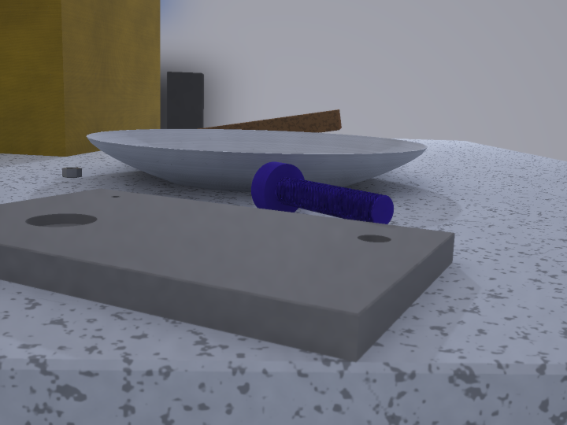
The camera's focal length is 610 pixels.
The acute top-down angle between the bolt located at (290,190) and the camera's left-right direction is 51 deg.
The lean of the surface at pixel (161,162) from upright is 57 deg.
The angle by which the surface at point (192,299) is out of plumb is 0 deg.
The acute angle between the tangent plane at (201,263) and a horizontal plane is 0 deg.
